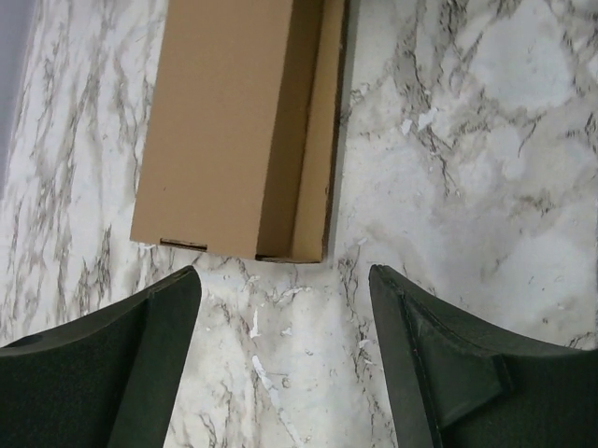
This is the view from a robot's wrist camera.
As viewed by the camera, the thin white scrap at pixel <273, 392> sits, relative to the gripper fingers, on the left.
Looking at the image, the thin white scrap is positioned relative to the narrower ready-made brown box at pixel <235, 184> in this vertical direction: down.
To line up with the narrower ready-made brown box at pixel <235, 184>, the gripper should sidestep left.
